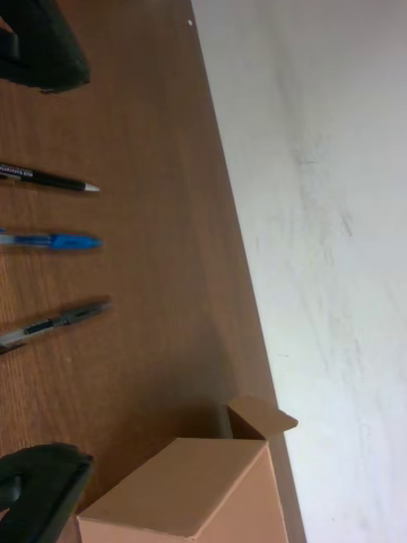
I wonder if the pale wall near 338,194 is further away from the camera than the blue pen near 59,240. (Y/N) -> Y.
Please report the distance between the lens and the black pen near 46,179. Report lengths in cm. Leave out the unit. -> 29.6
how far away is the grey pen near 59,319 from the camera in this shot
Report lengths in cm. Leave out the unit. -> 28.1
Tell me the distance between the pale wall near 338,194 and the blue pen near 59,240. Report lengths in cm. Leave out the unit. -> 42.7
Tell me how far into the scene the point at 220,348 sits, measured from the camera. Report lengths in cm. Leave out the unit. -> 49.2
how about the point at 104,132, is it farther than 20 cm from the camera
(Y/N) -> Y.
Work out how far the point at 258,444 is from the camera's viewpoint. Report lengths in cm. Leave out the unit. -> 32.8
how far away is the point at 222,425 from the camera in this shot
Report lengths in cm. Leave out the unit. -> 45.5
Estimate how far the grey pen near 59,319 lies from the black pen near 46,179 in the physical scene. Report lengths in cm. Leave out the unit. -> 11.4
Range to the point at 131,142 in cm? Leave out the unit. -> 41.6
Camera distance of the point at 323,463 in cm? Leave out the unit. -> 58.3
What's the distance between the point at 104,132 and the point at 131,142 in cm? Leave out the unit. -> 4.3
